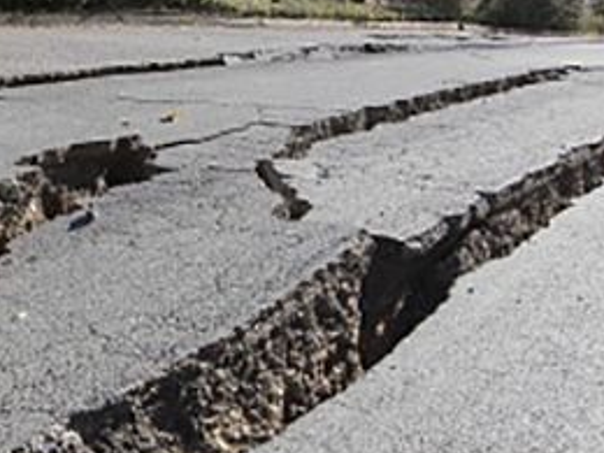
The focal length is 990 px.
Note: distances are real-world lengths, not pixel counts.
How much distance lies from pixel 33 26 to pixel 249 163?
862 centimetres

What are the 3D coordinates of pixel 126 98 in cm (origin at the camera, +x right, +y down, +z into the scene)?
(-96, -70, 540)

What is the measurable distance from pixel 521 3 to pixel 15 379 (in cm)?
2349

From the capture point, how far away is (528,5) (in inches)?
945

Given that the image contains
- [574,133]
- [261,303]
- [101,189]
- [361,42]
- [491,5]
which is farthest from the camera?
[491,5]

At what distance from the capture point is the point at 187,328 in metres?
2.05

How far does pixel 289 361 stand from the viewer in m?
2.23

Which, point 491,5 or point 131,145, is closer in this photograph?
point 131,145

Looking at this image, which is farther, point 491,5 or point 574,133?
point 491,5

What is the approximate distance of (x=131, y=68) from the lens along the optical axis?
22.8 feet

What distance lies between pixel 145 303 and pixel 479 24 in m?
22.6

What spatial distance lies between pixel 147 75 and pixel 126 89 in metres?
0.95

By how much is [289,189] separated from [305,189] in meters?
0.05

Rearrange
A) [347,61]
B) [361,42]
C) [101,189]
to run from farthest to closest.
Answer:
1. [361,42]
2. [347,61]
3. [101,189]

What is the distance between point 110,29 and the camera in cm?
1215

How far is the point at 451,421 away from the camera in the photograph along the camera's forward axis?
213 centimetres

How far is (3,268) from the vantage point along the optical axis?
2.49 m

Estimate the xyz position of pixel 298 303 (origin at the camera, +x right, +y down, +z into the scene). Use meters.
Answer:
(-0.01, 0.18, 2.35)

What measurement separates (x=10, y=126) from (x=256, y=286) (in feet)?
6.98

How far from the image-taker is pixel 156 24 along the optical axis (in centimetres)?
1386

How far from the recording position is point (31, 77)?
5850 mm

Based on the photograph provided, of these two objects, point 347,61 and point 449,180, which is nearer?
point 449,180

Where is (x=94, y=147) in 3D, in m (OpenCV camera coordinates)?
(-0.79, -0.30, 3.71)
